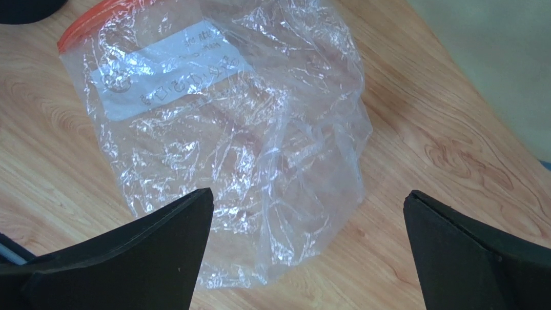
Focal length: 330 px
estimated depth of the zipper = 271 mm
left/right shift for the zipper = left 160 mm
gap fingertips the bag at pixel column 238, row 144 = 161 mm
